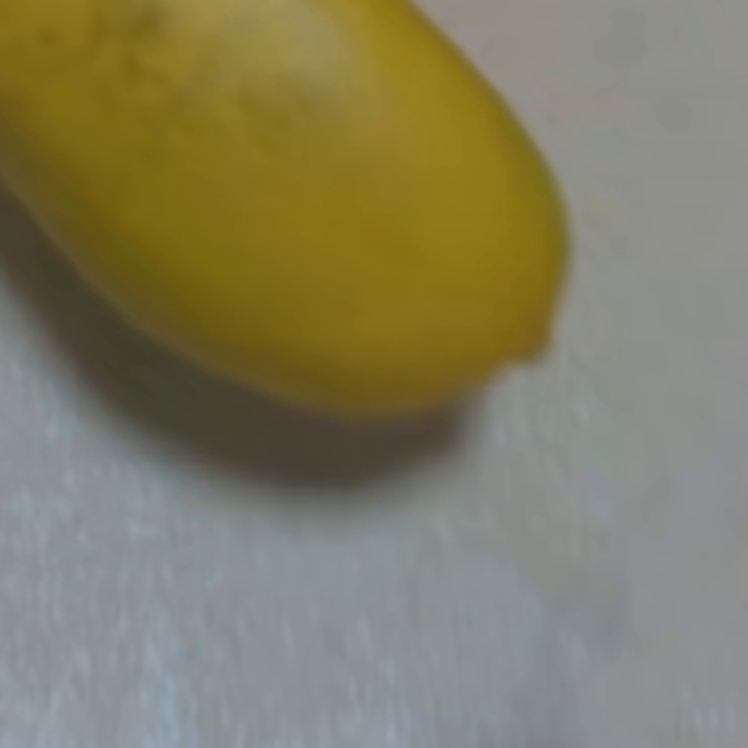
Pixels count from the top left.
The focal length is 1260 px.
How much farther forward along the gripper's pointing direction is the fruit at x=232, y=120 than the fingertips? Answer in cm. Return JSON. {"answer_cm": 5.1}
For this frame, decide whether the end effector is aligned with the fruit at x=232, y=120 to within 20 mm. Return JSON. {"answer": false}
